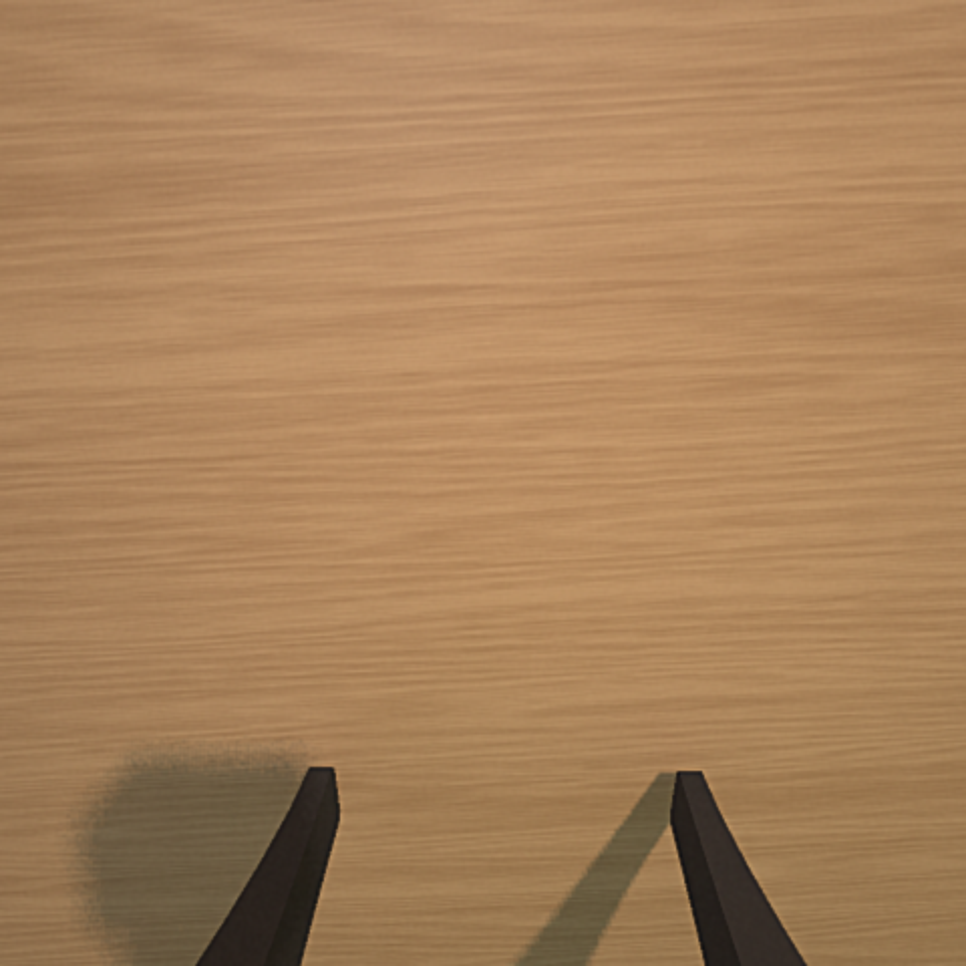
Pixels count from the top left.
Relative to where the gripper currently aims, pixel (310, 960) lies 0.050m to the left and 0.066m down.
Taken left-right from the claw, pixel (892, 960) is located 0.101m to the right.
The distance from the camera to pixel (892, 960) comes out to 0.164m.
In the gripper's forward direction, the gap from the tips to pixel (310, 960) measures 0.005m.
